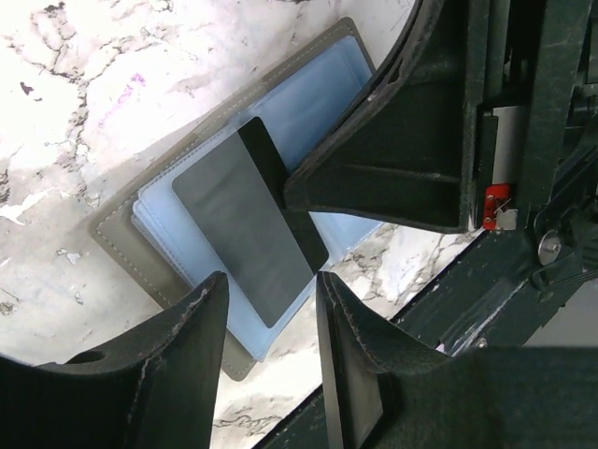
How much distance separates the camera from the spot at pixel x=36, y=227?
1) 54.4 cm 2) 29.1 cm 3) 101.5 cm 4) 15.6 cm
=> 4
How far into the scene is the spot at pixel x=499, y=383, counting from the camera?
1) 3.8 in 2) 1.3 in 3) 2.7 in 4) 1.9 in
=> 2
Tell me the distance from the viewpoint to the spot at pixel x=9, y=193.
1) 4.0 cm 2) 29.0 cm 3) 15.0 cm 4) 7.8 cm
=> 3
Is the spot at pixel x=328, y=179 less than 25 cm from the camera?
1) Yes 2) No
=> 1
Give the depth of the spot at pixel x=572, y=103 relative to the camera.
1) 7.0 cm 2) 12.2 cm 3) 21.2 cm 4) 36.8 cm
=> 2
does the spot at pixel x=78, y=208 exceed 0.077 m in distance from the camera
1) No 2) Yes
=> 2
